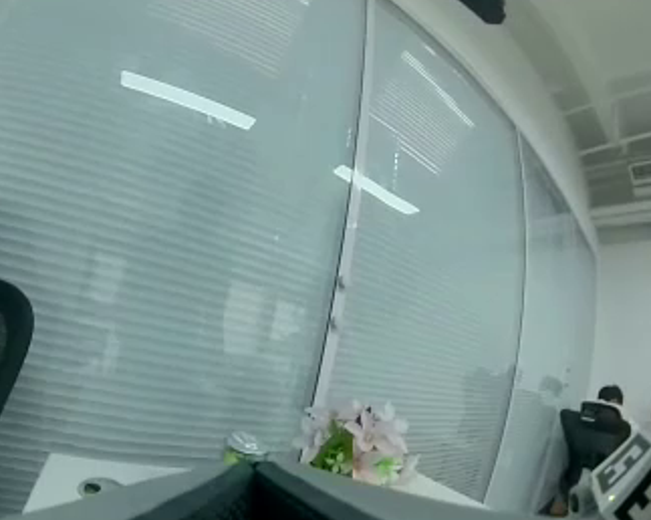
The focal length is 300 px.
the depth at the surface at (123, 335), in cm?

43.8

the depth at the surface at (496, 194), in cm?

132.0

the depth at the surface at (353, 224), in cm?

76.4

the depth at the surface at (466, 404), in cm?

101.1

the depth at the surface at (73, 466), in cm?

27.9

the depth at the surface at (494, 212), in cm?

127.7

